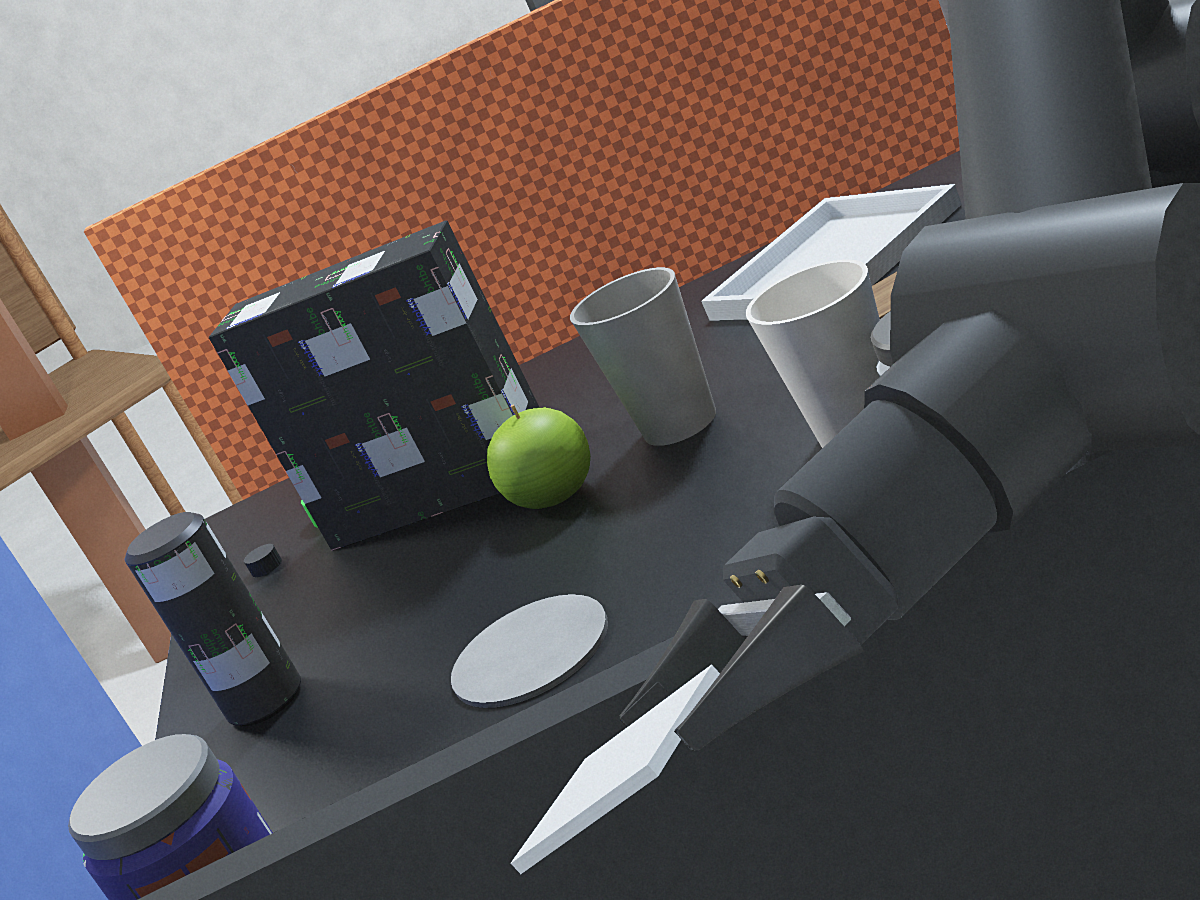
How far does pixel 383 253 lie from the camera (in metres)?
1.11

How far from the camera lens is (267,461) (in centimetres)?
167.6

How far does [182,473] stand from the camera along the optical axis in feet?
11.71

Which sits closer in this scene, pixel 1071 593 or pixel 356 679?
pixel 1071 593

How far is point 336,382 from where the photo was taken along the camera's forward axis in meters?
1.12

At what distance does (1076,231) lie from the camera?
518 mm

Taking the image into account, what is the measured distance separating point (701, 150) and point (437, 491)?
0.64 metres

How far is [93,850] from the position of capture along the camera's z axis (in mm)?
703

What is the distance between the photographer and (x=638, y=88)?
1.61 metres

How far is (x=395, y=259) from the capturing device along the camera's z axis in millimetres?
1080

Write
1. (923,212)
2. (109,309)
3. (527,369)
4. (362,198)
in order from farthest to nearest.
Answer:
(109,309) → (362,198) → (527,369) → (923,212)

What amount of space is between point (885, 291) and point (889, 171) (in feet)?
2.13

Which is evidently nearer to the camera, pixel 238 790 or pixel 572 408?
pixel 238 790

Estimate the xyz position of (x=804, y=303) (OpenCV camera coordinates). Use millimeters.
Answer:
(129, -92, 997)

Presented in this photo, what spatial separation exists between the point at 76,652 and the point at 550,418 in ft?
1.89

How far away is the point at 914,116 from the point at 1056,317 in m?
1.22

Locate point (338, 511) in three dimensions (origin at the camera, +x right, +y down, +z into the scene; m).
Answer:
(-0.193, 0.045, 1.168)
